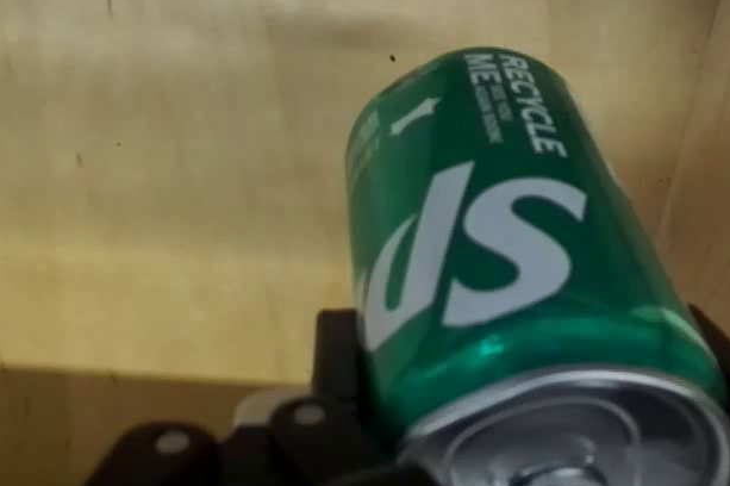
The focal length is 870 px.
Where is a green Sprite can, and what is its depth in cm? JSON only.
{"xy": [546, 375], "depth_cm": 12.3}
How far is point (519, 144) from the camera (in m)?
0.159
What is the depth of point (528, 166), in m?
0.154
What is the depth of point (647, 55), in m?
0.267
